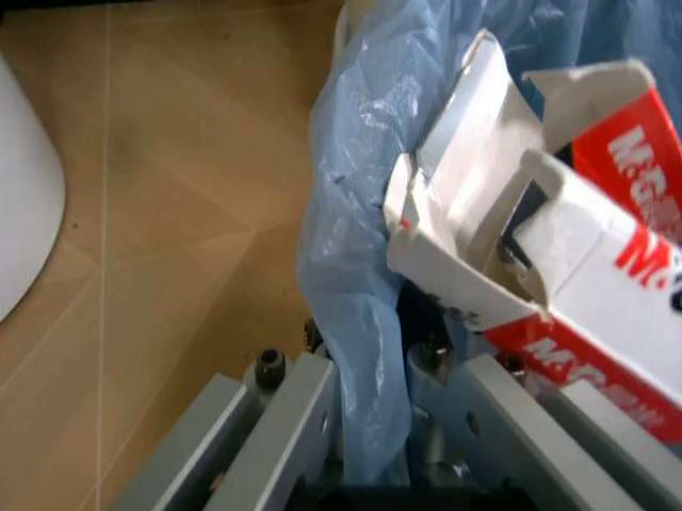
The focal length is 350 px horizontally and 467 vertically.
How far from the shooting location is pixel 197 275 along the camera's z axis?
1.522ft

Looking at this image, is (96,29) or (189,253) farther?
(96,29)

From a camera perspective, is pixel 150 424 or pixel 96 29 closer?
pixel 150 424

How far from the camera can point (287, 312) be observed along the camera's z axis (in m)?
0.459

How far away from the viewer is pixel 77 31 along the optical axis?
0.614m

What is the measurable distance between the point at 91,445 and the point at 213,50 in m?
0.516

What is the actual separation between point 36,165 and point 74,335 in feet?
0.538

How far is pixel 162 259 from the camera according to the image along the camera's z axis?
1.529ft

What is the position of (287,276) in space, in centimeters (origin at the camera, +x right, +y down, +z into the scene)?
(-7.1, 2.0, 48.0)

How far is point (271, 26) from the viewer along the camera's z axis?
0.682 meters

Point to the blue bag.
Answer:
(362, 320)

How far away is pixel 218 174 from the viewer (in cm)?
53.1

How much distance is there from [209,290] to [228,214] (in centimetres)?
9.4

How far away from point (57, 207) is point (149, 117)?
173mm

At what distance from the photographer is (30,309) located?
1.379 ft

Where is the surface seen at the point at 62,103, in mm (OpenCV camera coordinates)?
(-442, -185, 548)

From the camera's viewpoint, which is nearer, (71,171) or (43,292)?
(43,292)

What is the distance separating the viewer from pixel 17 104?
0.400 meters
